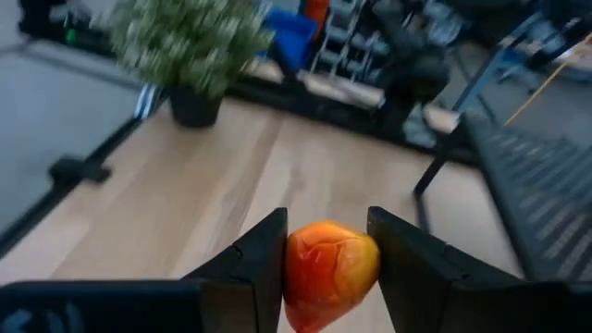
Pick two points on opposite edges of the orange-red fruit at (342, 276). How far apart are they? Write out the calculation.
True size ≈ 2.7 cm
Edges: (284, 276), (376, 276)
Size in the image = 376 − 284 = 92 px
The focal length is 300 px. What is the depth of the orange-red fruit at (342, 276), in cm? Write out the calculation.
Distance = focal length × true size / size in the image = 300 × 2.7 / 92 = 8.8 cm
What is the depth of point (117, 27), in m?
0.297
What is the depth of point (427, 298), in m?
0.065
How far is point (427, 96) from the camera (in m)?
0.458
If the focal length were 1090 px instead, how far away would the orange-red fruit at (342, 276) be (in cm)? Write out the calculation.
Distance = focal length × true size / size in the image = 1090 × 2.7 / 92 = 32.0 cm
